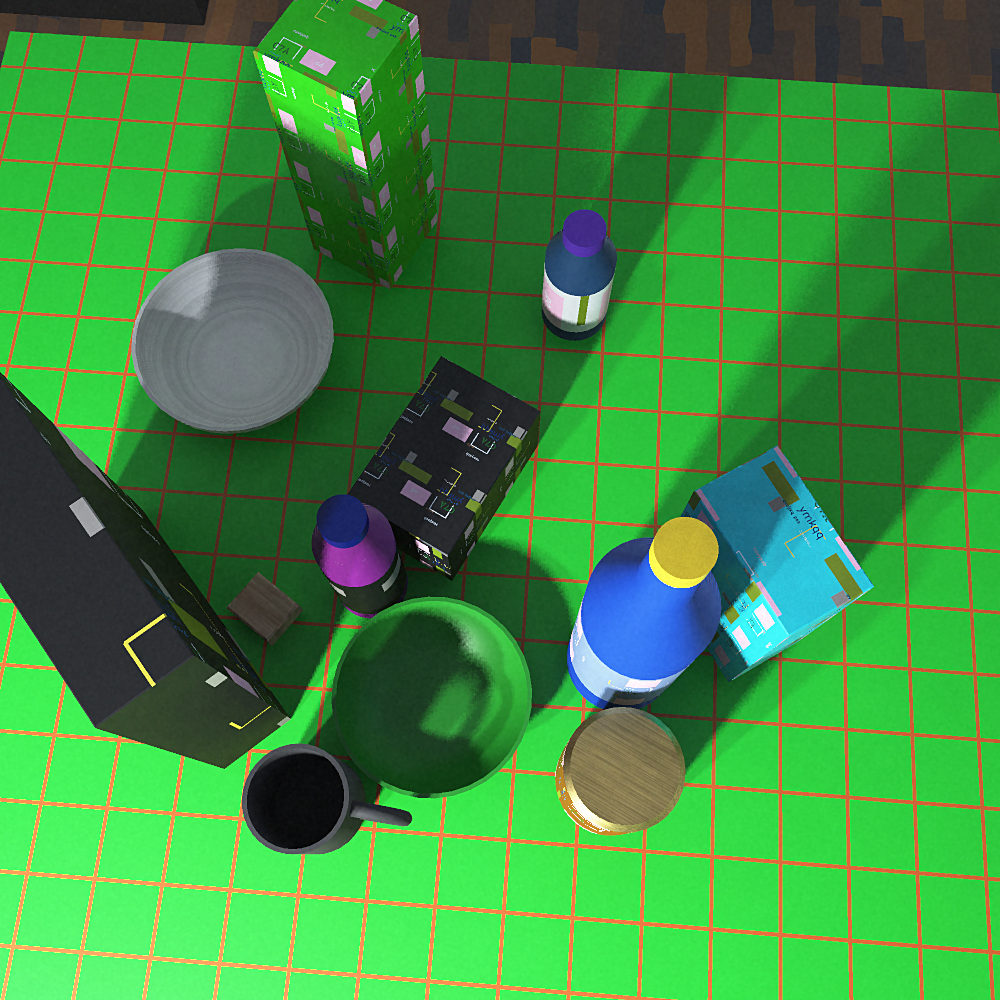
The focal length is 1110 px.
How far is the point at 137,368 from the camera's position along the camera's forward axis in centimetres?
82.2

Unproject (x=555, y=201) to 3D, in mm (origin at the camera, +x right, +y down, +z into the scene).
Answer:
(46, -246, 913)

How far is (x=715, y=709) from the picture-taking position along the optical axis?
30.93 inches

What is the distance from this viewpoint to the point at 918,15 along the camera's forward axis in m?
1.871

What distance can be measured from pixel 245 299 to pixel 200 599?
0.252 meters

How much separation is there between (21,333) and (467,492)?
0.395 meters

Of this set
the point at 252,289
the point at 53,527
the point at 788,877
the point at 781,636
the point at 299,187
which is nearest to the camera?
the point at 53,527

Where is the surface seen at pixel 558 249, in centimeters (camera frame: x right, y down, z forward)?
(4.1, -17.7, 78.5)

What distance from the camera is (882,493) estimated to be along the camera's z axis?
0.835 meters

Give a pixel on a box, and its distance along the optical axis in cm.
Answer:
(354, 129), 69.5 cm

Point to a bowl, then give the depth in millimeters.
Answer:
(431, 697), 784 millimeters

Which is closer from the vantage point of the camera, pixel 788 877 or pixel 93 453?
pixel 788 877

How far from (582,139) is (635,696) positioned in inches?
19.04

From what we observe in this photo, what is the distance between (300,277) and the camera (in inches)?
33.58

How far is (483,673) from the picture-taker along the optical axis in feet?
2.585

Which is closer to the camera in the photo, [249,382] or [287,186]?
[249,382]

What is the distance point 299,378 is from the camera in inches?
33.66

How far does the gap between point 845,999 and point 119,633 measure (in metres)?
0.524

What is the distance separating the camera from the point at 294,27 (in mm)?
683
